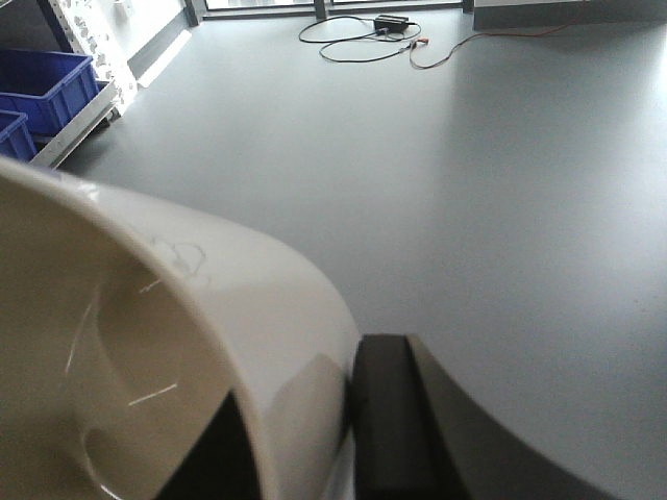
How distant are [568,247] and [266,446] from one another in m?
1.490

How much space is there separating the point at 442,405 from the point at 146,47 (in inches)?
117.00

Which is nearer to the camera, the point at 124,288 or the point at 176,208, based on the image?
the point at 176,208

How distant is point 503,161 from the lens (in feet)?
5.675

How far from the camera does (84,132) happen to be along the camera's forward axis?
2057 mm

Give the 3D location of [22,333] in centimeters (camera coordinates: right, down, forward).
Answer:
(-9.6, 3.2, 16.0)

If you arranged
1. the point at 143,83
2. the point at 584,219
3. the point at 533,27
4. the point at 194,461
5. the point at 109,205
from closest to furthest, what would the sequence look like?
the point at 194,461, the point at 109,205, the point at 584,219, the point at 533,27, the point at 143,83

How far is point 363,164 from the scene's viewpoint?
6.068 ft

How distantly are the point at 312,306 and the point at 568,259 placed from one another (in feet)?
4.630

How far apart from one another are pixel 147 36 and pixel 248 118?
0.955 m

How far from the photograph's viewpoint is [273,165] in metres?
1.938

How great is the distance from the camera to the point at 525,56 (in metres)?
2.203

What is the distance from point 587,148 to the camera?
1708 millimetres

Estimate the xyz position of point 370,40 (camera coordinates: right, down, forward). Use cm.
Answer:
(18.2, -96.2, 258.5)

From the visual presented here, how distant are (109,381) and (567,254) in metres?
1.419

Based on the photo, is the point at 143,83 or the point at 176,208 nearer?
the point at 176,208

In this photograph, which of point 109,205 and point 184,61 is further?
point 184,61

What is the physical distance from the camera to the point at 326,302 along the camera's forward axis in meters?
0.139

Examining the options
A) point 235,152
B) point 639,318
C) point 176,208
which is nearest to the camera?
point 176,208

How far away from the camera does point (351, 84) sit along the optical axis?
89.88 inches

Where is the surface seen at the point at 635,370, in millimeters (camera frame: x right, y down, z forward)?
(664, 307, 1141)

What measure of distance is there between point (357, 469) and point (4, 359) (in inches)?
7.19

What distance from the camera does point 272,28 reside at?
2.909 metres
